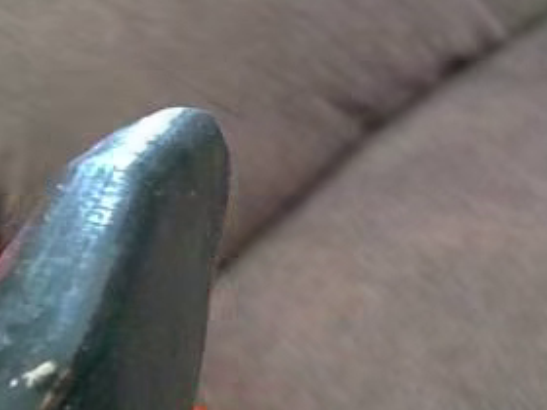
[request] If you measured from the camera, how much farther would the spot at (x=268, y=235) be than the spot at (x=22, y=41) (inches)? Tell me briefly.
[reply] About 2.2 in further away.
